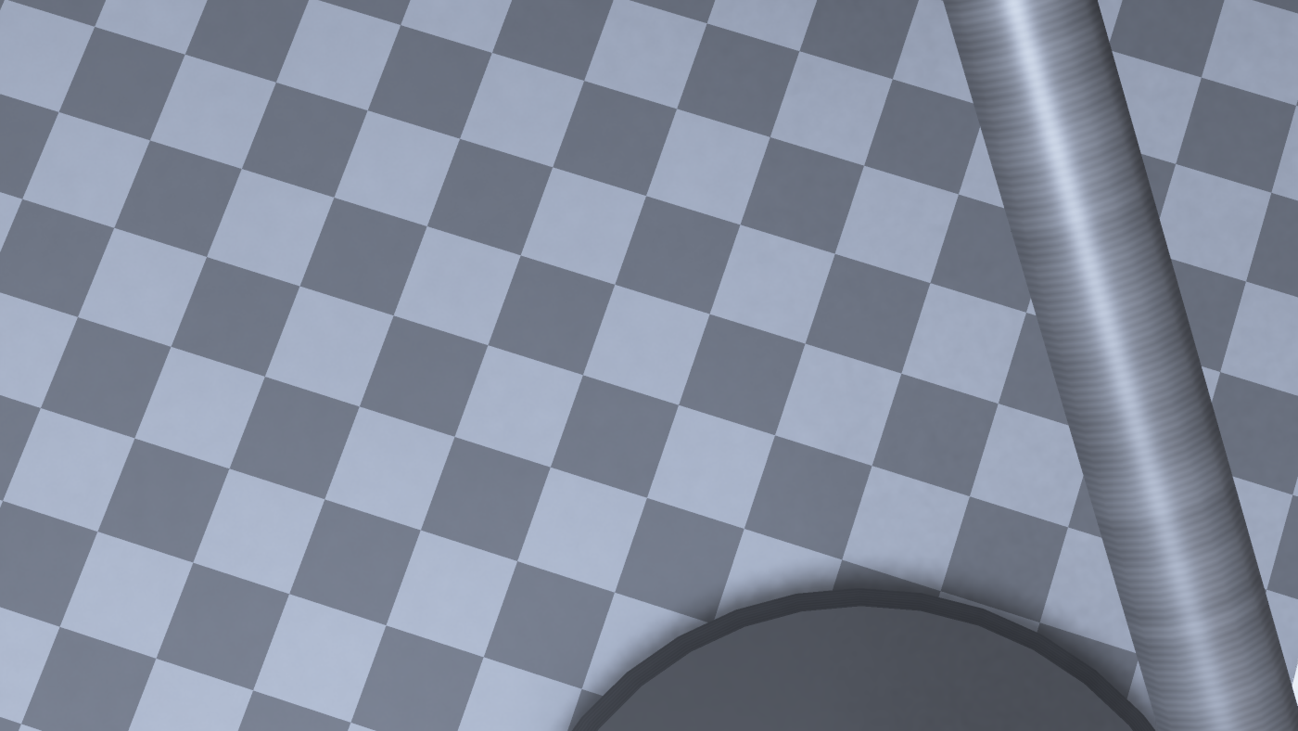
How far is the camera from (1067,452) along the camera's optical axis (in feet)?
2.112

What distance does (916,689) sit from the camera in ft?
1.995

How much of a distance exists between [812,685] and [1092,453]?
14.54 inches

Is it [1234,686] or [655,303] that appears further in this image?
[655,303]

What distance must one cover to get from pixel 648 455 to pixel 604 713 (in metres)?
0.063

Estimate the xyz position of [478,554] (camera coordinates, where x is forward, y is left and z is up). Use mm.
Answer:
(638, 36, -40)

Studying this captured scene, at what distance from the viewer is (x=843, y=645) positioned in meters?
0.611

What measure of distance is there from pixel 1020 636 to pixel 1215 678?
370 mm

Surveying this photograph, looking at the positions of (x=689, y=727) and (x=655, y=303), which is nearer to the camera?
(x=689, y=727)

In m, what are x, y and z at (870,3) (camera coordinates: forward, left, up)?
(0.676, -0.050, 0.082)

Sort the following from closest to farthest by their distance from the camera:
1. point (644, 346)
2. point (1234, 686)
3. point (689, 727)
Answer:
1. point (1234, 686)
2. point (689, 727)
3. point (644, 346)

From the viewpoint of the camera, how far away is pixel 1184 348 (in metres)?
0.242

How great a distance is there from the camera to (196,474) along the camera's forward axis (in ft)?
2.111

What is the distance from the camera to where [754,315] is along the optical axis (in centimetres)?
65.4

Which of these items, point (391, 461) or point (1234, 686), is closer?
point (1234, 686)

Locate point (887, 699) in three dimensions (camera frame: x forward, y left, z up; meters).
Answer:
(0.607, -0.049, -0.068)

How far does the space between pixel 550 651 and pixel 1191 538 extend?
396mm

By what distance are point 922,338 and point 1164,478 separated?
41.1 centimetres

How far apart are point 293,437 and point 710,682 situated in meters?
0.109

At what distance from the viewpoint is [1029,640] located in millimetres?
613

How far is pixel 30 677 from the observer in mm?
630

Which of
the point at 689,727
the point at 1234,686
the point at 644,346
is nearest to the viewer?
the point at 1234,686

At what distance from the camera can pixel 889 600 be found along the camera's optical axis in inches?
24.25
